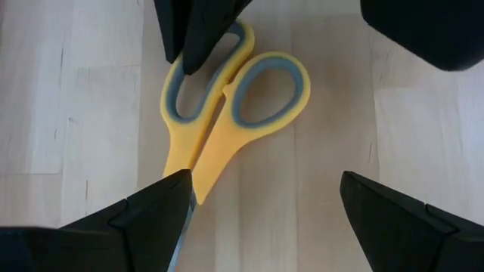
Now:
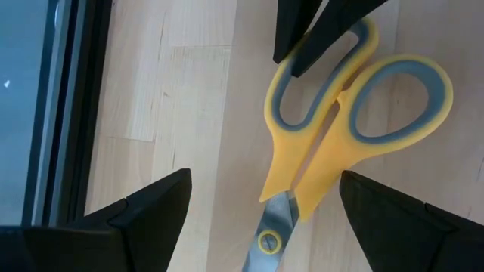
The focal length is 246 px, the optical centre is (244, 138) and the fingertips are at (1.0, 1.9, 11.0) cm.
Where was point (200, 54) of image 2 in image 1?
[107, 75]
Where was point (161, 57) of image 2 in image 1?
[63, 80]
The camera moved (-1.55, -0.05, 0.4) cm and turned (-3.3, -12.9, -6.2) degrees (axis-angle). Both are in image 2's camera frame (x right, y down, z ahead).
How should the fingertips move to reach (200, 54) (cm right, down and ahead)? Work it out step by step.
Same point in image 1: (107, 75)
Lens distortion: small
With the camera's turn undone = (107, 75) rotated by (3.3, 12.9, 6.2) degrees = (178, 55)
Disparity in x = 178 - 200 = -22 px
Pixels from centre = 178 - 244 = -66 px
Depth = (focal length × move right - pixels from centre × move ahead) / disparity = (246 × (-1.55) - (-66) × 0.4) / (-22) = (-381.3 - (-26.4)) / (-22) = -354.9 / (-22) = 16.1 cm
Right of the camera = (x - centre x) × depth / focal length = (200 - 244) × 16.1 / 246 = -2.9 cm
Down from the camera = (y - centre y) × depth / focal length = (54 - 138) × 16.1 / 246 = -5.5 cm
Offset = (right, down, depth) - fingertips = (-2.9, -5.5, 16.1) - (1.0, 1.9, 11.0) = (-3.9, -7.4, 5.1) cm
Would closing now pinch that exact spot? no
